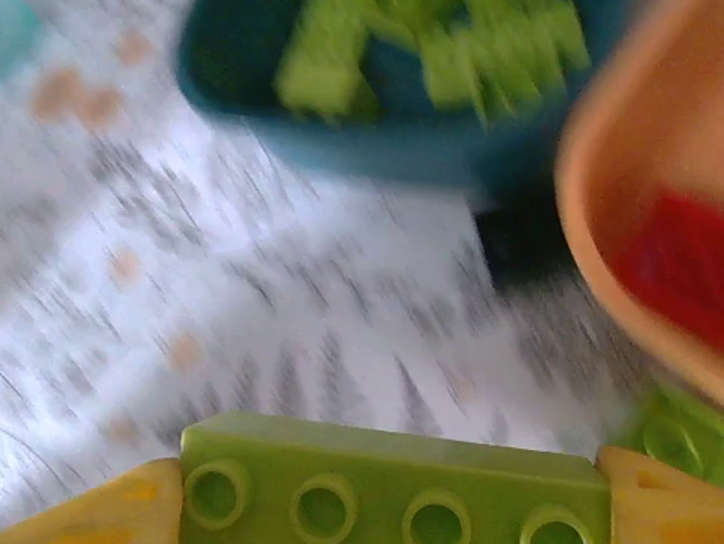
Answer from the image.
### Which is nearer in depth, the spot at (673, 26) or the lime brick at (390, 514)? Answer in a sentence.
For the spot at (673, 26) versus the lime brick at (390, 514), closer to the camera is the lime brick at (390, 514).

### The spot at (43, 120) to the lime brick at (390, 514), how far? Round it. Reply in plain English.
Straight-line distance, the spot at (43, 120) to the lime brick at (390, 514): 35 centimetres.

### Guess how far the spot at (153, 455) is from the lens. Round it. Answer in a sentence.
The distance between the camera and the spot at (153, 455) comes out to 25 centimetres.

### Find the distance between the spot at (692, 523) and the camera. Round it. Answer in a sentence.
In camera coordinates, the spot at (692, 523) has a depth of 7 centimetres.

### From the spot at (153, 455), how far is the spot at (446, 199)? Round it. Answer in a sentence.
Between the spot at (153, 455) and the spot at (446, 199), the distance is 16 centimetres.

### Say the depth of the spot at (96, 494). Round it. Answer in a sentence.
The estimated depth of the spot at (96, 494) from the camera is 8 centimetres.

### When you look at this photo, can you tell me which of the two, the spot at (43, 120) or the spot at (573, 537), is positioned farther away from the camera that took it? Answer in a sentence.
Of the spot at (43, 120) and the spot at (573, 537), the camera is farther from the spot at (43, 120).

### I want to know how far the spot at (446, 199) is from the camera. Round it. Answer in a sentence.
The spot at (446, 199) has a depth from the camera of 24 centimetres.

